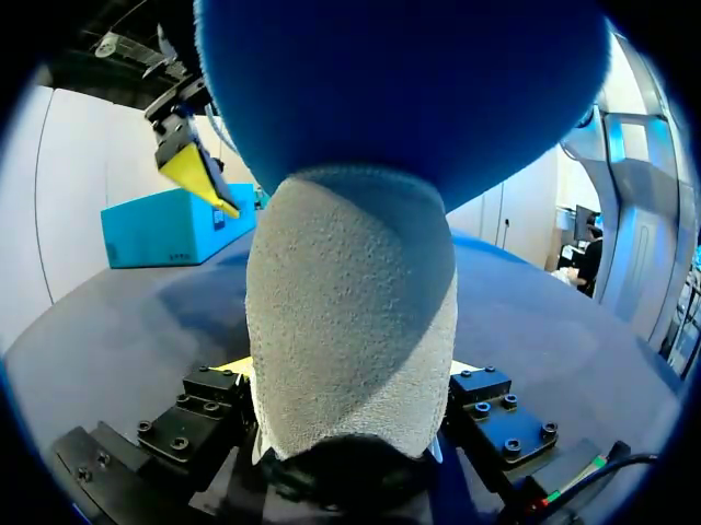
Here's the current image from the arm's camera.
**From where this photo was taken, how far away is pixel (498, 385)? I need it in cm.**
6.2

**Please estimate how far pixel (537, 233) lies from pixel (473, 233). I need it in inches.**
35.8

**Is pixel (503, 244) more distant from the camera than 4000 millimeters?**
No.

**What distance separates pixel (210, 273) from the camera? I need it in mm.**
315

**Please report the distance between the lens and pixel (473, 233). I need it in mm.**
2066

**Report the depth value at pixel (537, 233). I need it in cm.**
198.0

